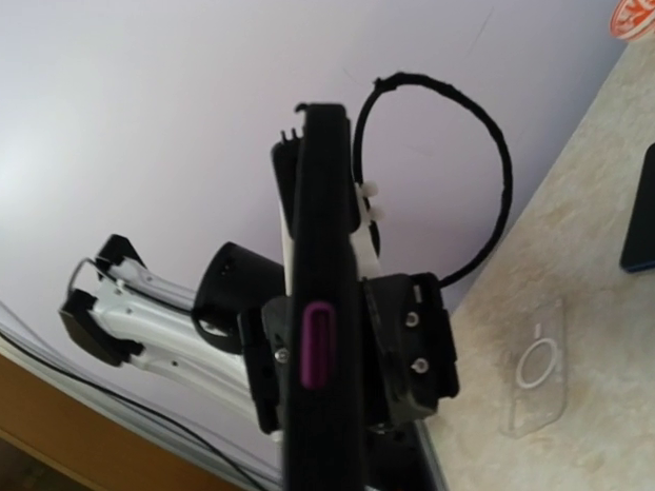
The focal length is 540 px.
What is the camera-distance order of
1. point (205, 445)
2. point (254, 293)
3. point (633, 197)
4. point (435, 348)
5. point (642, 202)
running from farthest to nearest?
point (205, 445), point (633, 197), point (642, 202), point (254, 293), point (435, 348)

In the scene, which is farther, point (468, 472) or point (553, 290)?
point (553, 290)

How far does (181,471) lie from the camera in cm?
159.4

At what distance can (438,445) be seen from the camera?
23.09 inches

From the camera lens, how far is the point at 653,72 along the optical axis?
56.9 cm

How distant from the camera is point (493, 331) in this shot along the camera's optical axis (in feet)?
2.026

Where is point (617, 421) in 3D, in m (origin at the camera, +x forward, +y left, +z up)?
(0.367, -0.220, -0.133)

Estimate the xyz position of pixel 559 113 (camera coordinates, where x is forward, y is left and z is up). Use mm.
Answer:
(735, -338, 192)

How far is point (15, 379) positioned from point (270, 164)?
1.327 meters

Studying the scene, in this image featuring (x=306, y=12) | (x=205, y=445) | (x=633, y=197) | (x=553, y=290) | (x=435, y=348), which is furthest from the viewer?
(x=205, y=445)

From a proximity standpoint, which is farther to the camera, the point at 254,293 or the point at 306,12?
the point at 306,12

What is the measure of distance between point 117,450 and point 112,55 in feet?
4.280

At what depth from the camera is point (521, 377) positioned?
51.3cm

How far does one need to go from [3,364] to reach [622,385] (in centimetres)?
173.8

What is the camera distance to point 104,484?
150.4cm

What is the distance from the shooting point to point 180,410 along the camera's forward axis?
810 mm

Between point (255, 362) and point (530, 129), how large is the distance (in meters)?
0.622

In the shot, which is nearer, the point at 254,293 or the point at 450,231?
the point at 254,293

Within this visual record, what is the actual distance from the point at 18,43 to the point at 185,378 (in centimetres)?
54.8

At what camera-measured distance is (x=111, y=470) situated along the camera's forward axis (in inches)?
60.15

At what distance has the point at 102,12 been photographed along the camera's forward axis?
67.8 centimetres

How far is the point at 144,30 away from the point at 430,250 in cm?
51.0

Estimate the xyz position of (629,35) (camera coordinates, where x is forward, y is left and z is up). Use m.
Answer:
(0.571, -0.362, 0.252)
